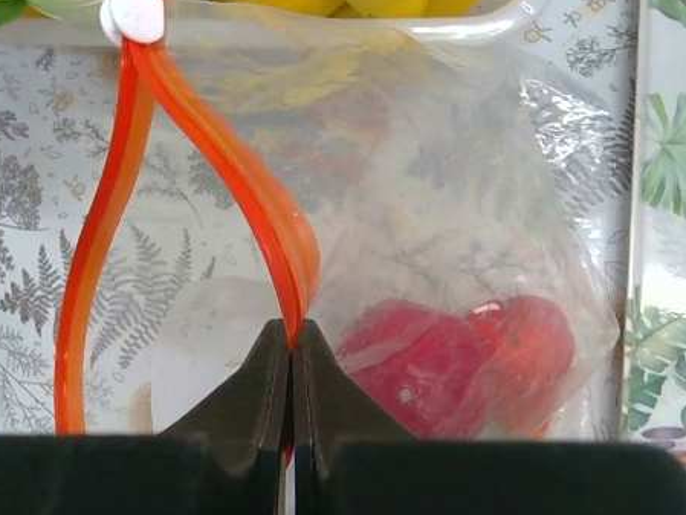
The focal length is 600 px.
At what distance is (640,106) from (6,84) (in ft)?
1.36

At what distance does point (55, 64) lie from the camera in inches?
16.02

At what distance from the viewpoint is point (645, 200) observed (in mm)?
352

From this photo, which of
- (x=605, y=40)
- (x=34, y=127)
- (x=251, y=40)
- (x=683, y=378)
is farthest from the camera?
(x=34, y=127)

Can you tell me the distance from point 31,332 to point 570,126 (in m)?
0.37

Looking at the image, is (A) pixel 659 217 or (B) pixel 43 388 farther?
(B) pixel 43 388

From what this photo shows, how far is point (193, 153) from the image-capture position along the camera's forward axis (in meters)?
0.39

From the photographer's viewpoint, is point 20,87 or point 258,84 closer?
point 258,84

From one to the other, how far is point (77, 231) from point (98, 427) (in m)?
0.13

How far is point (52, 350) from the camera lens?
1.265 feet

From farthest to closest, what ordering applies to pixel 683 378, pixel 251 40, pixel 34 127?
pixel 34 127 → pixel 683 378 → pixel 251 40

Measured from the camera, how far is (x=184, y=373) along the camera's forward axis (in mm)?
373

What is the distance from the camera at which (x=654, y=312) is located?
0.34 metres

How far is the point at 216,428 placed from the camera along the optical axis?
81 millimetres

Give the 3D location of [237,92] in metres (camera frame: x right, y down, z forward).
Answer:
(-0.063, -0.098, 0.352)

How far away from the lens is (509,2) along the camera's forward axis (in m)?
0.27

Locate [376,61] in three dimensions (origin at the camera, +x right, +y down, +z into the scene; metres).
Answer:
(0.019, -0.113, 0.348)

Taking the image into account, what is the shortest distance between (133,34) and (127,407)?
304 mm

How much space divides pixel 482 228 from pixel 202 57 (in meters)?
0.19

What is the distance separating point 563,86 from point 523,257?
10.9cm

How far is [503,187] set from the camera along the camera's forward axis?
358mm

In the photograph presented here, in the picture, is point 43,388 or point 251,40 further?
point 43,388

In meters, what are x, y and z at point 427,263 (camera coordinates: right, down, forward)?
(0.048, 0.004, 0.354)
